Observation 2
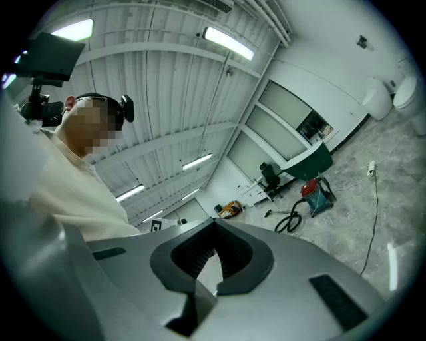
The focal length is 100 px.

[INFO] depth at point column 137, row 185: 2.6 m.
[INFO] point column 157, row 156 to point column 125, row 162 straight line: 0.8 m.
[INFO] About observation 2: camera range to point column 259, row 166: 3.7 m.
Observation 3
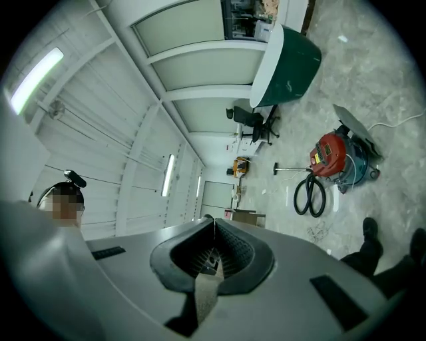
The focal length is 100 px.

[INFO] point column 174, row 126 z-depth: 2.9 m.
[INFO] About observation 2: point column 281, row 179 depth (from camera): 3.1 m.
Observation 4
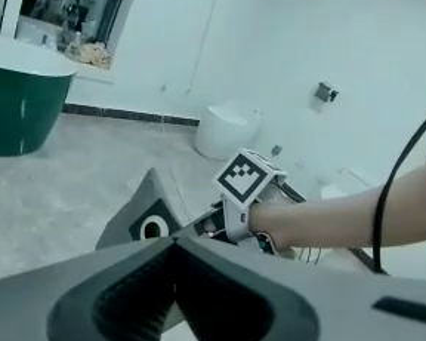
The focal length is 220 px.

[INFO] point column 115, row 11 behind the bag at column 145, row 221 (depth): 1.0 m.
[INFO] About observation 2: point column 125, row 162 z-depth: 1.8 m.
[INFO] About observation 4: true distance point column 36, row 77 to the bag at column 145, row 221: 0.9 m.
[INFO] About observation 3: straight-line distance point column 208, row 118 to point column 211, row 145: 1.4 m.
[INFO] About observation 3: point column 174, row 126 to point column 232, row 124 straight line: 1.8 m.
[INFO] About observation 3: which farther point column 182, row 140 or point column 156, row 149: Point column 182, row 140.
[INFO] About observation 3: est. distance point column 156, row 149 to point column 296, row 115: 3.1 m.
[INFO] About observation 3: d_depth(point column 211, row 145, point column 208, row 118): 1.3 m.
